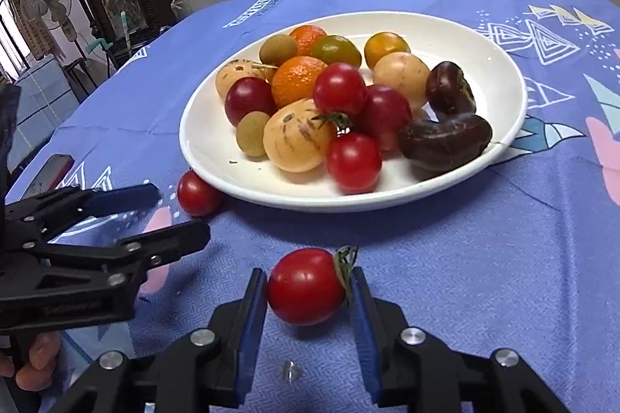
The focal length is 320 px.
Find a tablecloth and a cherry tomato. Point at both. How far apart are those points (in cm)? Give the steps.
Tablecloth: at (571, 273), depth ≈ 10.8 cm
Cherry tomato: at (305, 286), depth ≈ 10.9 cm
Offset across the image ≈ 12.5 cm
Depth offset = 10.9 - 10.8 = 0.1 cm
Straight-line distance = √(offset across the image² + depth offset²) = √(12.5² + 0.1²) = 12.5 cm
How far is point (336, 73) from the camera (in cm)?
15.4
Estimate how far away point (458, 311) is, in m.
0.12
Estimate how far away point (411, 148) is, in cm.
15.2
